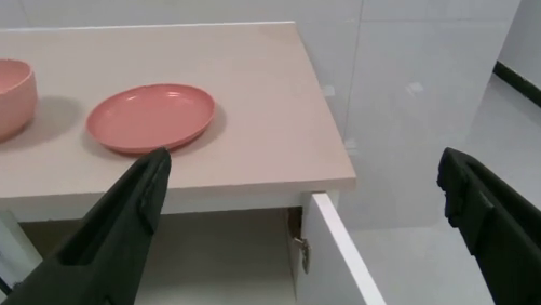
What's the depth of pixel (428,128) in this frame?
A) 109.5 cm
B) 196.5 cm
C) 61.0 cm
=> A
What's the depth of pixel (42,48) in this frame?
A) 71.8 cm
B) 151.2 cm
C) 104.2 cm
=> A
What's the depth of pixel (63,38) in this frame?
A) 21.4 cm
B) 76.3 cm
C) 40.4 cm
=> B
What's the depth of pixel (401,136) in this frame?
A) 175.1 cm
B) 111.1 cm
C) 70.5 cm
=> B
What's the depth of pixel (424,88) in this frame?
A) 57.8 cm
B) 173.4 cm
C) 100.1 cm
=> C
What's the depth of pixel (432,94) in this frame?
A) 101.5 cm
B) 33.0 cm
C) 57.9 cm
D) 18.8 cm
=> A
